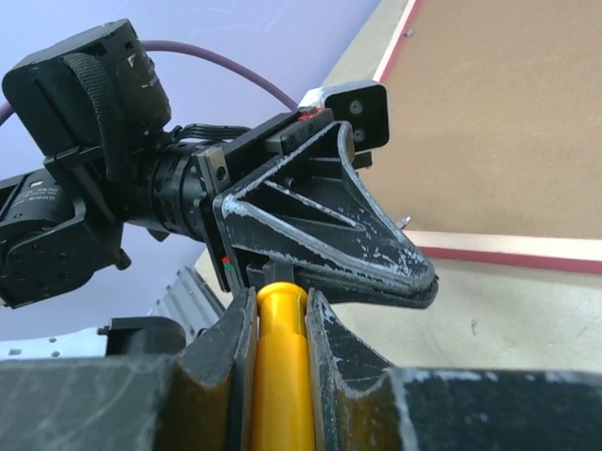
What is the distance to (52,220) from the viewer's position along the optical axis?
0.218m

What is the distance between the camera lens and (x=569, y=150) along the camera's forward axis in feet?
0.994

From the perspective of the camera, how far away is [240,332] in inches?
3.88

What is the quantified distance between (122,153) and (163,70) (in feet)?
1.323

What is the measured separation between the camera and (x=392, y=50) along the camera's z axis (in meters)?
0.537

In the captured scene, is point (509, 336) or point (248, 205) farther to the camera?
point (509, 336)

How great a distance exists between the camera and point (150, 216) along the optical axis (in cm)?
23.3

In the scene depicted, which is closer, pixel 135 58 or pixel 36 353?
pixel 135 58

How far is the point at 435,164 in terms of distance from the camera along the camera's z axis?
1.274ft

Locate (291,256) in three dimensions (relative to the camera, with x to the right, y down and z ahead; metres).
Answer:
(-0.004, 0.012, 0.155)

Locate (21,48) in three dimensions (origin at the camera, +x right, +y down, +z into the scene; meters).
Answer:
(-0.333, -0.211, 0.474)

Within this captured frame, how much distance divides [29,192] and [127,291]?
16.80 inches

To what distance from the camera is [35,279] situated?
9.10 inches

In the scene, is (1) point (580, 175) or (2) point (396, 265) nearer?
(2) point (396, 265)

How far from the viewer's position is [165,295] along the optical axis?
660 millimetres

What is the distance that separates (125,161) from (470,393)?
215 mm

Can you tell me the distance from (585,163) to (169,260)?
0.554 m

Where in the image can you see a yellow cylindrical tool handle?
(279, 366)
